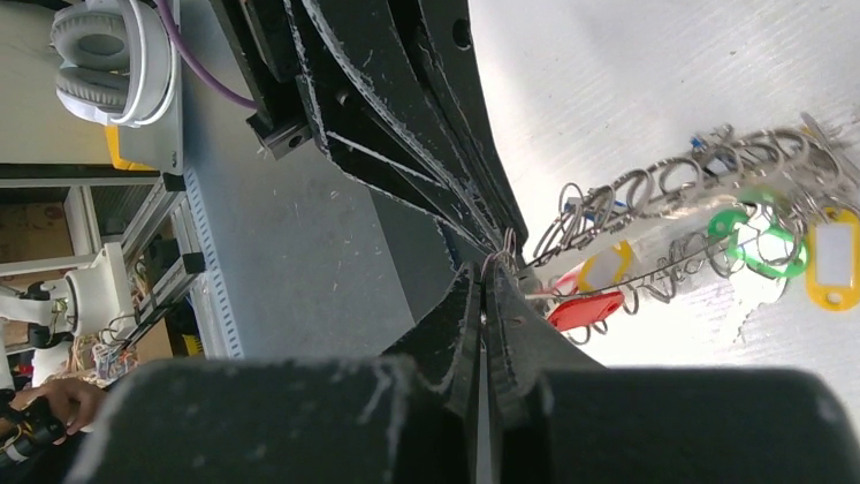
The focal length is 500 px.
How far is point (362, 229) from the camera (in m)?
0.45
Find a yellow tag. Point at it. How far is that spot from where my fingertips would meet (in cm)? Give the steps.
Where the fingertips would meet: at (484, 271), depth ≈ 14.9 cm
Yellow tag: at (835, 239), depth ≈ 22.6 cm
Ahead = object depth - fingertip depth = 22.6 - 14.9 = 7.7 cm
Right of the fingertips ≈ 16.0 cm
Down from the fingertips ≈ -0.5 cm
Straight-line distance = √(ahead² + right² + down²) = √(7.7² + 16.0² + (-0.5)²) = 17.8 cm
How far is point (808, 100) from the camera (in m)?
0.23
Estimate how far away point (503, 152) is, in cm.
34.5
